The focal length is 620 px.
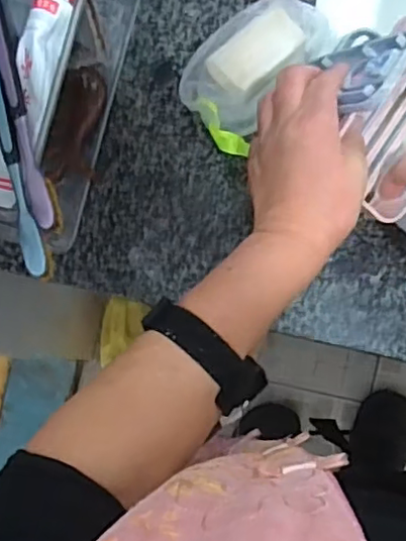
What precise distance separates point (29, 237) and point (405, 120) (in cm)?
28.4

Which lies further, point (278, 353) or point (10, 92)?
point (278, 353)

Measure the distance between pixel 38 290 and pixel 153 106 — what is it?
0.38 m

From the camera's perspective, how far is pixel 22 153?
1.360 feet

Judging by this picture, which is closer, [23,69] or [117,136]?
[23,69]

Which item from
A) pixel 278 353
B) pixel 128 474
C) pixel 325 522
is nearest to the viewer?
pixel 325 522

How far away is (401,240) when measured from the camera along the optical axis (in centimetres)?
54.3

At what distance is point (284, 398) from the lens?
1.29 metres

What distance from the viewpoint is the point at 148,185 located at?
1.850 feet

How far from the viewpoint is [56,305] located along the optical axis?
0.89m

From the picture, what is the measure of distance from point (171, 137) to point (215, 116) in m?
0.05

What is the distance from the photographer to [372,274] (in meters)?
0.54

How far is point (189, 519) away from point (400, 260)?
1.196ft

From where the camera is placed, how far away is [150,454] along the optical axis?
329 millimetres

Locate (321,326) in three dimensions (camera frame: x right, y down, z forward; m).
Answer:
(0.102, 0.050, 0.538)

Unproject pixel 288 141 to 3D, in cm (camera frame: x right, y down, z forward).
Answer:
(5.3, -7.9, 39.9)

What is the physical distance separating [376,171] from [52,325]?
0.56m

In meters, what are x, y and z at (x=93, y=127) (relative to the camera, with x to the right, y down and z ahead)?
(-0.094, -0.121, 0.549)

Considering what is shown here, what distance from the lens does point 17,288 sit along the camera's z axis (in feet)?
2.71

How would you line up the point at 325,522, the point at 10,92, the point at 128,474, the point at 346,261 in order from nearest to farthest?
the point at 325,522 → the point at 128,474 → the point at 10,92 → the point at 346,261

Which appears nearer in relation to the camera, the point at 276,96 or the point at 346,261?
the point at 276,96

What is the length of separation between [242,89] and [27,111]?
0.20 meters

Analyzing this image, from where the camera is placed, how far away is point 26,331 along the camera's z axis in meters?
0.85
